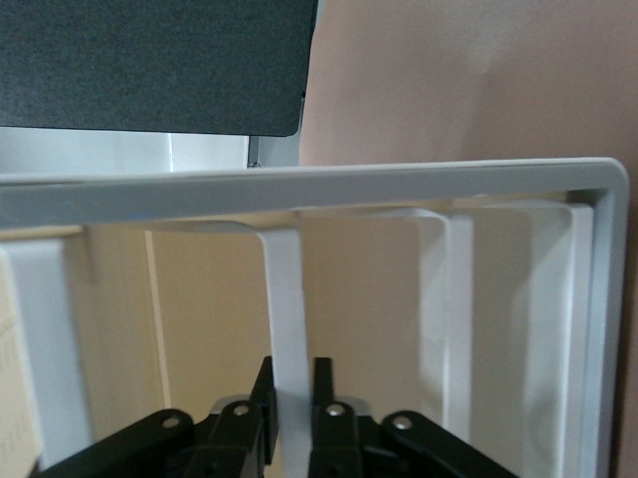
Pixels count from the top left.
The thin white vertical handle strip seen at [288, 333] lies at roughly 126 mm from the camera.
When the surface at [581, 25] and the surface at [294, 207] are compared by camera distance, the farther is the surface at [581, 25].
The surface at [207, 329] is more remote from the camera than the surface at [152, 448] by 88 mm.
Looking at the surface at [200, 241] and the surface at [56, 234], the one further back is the surface at [200, 241].
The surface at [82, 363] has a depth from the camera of 109 mm.
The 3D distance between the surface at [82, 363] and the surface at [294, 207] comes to 74 mm.
